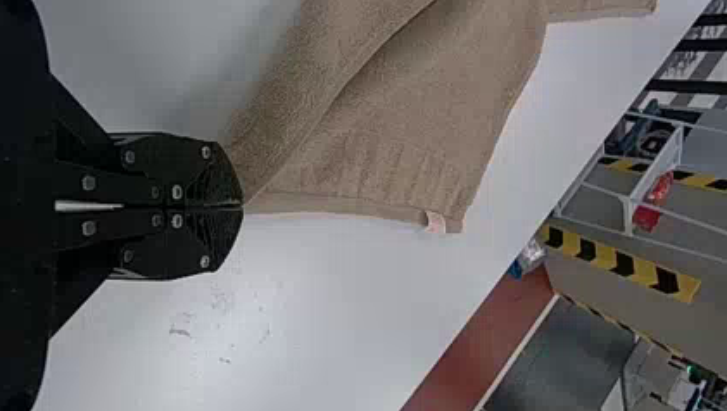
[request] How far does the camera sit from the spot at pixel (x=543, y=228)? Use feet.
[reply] Around 7.6 ft.
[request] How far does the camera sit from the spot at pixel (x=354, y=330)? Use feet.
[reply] Around 1.3 ft.
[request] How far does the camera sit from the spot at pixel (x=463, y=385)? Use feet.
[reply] Around 8.0 ft.
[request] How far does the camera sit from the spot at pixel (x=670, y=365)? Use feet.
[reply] Around 18.8 ft.
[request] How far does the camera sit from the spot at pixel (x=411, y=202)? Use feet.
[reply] Around 1.2 ft.
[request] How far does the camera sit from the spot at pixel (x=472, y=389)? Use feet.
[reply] Around 8.3 ft.
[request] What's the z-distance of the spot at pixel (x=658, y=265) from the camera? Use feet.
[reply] Roughly 6.0 ft from the viewpoint.
